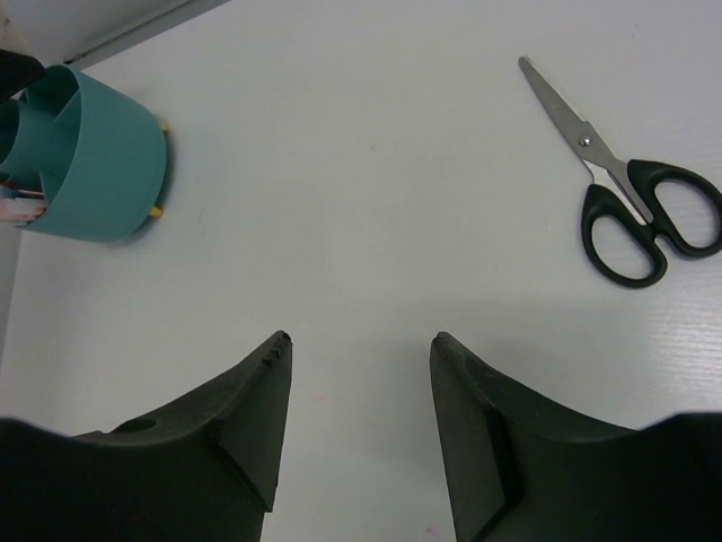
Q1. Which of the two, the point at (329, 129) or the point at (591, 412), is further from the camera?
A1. The point at (329, 129).

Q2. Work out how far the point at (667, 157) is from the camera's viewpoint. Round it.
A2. Approximately 23 centimeters.

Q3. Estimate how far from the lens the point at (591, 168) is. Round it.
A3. Approximately 24 centimeters.

